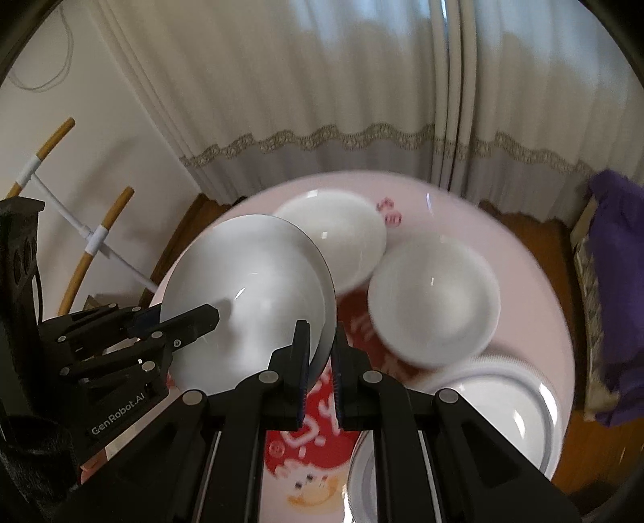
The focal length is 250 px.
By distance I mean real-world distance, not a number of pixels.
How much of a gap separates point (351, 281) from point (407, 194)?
0.620 ft

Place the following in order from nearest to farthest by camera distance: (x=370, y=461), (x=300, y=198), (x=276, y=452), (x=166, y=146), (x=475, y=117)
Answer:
(x=370, y=461) < (x=276, y=452) < (x=300, y=198) < (x=475, y=117) < (x=166, y=146)

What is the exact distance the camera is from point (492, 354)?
192mm

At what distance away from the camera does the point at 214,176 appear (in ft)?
4.165

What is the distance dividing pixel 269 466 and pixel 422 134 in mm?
1045

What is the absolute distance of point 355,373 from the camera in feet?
0.268

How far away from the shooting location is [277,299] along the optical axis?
0.158 metres

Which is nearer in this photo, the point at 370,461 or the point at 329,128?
the point at 370,461

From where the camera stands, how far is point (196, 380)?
0.451 ft

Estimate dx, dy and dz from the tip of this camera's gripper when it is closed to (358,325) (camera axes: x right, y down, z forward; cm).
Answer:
(4.2, 2.4, 12.5)

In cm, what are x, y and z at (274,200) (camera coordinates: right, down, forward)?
(-6.6, -10.6, 37.6)

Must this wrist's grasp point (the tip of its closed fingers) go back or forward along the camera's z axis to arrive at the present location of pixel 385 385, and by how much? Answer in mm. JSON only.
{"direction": "back", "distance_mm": 58}

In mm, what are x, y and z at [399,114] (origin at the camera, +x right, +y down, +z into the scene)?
(302, -566, 750)

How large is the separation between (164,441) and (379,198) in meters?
0.344

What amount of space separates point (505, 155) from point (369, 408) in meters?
1.126

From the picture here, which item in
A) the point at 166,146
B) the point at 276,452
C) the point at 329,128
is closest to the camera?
the point at 276,452

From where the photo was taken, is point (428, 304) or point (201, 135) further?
point (201, 135)

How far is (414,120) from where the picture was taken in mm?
741

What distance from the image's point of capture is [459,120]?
0.650m

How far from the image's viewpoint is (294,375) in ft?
0.264

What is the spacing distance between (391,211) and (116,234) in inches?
56.86

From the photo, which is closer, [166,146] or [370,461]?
[370,461]

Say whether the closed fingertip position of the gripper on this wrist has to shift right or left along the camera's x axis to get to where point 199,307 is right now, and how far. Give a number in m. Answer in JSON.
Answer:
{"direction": "left", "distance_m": 0.079}

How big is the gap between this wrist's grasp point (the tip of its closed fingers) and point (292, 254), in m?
0.049

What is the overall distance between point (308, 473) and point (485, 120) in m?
1.046

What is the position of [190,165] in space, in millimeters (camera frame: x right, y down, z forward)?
(-733, -592, 1218)

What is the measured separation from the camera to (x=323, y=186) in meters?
0.367
